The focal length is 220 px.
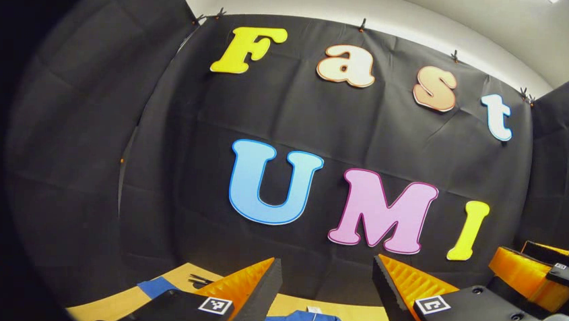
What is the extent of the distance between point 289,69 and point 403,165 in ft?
1.998

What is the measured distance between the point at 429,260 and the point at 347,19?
132.5cm

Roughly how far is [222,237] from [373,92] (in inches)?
33.64

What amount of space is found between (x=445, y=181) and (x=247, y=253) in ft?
2.690

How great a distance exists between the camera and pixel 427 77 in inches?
28.02

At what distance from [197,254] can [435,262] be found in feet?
3.173

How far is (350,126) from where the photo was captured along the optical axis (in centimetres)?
73.5

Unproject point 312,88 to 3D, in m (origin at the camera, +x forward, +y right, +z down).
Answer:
(0.768, 0.097, -0.308)

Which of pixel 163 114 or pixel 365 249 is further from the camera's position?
pixel 163 114

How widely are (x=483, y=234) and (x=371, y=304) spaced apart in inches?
23.66

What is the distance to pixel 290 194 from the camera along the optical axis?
2.407 feet

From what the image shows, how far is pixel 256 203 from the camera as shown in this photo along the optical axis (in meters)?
0.744

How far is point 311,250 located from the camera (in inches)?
27.75

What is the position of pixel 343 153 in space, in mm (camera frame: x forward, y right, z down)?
(727, 205, -29)

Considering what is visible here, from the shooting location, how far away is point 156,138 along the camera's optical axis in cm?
78.6

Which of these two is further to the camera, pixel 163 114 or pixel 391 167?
pixel 163 114

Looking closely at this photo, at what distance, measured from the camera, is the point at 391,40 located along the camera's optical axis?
756 mm

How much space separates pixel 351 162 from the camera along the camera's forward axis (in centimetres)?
72.0

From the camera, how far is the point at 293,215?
0.724 metres

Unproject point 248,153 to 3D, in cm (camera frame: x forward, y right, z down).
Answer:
(76.7, -12.9, -2.9)

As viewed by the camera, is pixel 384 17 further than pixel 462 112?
Yes
